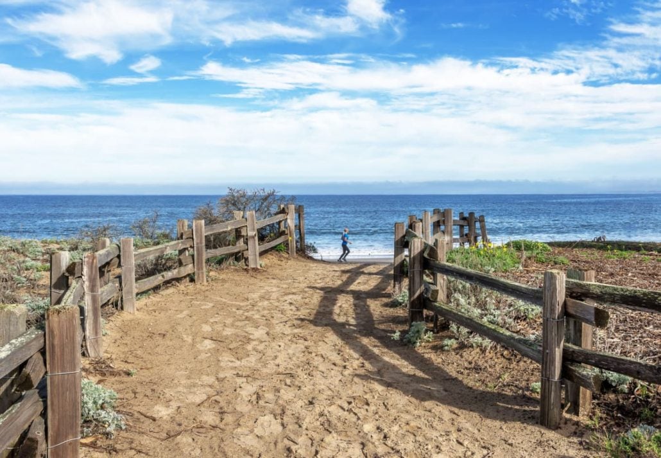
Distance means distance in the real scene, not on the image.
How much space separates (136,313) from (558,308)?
6.72 m

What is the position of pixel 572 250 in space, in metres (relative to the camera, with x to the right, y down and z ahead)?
(6.77, 0.61, 14.84)

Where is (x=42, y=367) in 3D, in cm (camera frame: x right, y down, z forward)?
(-203, 98, 373)

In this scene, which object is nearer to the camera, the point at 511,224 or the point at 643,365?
the point at 643,365

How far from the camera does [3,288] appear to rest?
381 inches

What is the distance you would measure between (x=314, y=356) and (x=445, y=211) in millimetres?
9635

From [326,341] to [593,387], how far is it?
396 cm

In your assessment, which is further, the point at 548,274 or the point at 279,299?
the point at 279,299

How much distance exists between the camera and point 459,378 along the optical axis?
631cm

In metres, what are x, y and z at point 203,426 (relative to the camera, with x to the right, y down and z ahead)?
(-1.20, 1.87, 5.02)

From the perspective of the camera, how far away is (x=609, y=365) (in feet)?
15.1

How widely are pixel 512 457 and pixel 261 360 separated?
3.53 metres

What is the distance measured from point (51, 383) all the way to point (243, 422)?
1963 mm

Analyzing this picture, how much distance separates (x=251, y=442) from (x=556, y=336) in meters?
2.96

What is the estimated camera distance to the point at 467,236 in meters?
18.8

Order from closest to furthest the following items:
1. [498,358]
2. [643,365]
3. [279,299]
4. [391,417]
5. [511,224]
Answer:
[643,365] → [391,417] → [498,358] → [279,299] → [511,224]

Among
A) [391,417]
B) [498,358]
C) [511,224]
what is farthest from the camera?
[511,224]

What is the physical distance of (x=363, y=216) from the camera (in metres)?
73.4

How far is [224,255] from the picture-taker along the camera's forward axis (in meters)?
13.9

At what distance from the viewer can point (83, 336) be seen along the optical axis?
6738 millimetres

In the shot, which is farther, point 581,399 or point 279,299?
point 279,299

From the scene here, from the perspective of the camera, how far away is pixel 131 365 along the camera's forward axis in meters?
6.64

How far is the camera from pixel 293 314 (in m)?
9.38
